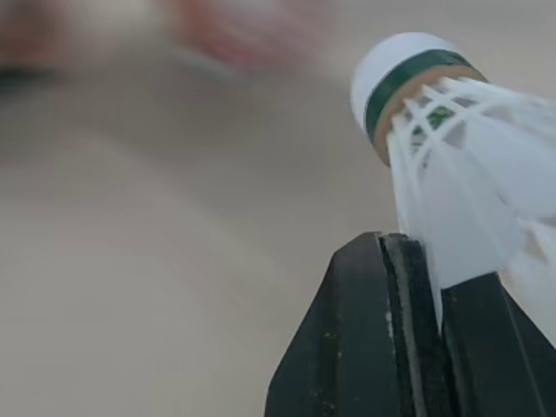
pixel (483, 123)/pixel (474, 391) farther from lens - pixel (483, 123)
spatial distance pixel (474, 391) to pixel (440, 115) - 2.1 inches
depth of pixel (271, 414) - 2.5 inches
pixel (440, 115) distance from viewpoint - 3.9 inches
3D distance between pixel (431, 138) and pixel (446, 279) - 1.2 inches
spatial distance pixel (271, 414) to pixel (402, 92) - 2.7 inches
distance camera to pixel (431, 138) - 3.7 inches
